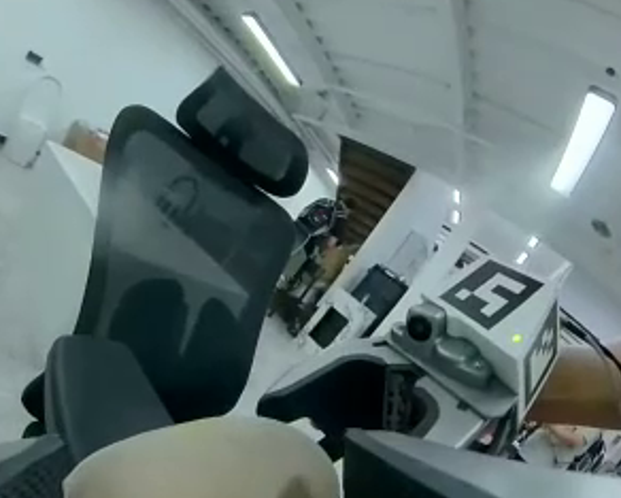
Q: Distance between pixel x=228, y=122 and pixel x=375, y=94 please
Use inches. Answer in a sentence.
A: The distance separating pixel x=228, y=122 and pixel x=375, y=94 is roughly 144.4 inches.
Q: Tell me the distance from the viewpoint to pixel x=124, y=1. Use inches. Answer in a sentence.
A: From where the picture was taken, pixel x=124, y=1 is about 111.1 inches away.
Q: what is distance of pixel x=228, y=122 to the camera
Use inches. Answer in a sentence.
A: Pixel x=228, y=122 has a depth from the camera of 25.3 inches.
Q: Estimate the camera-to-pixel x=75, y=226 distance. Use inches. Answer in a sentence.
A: The range from the camera to pixel x=75, y=226 is 39.1 inches.
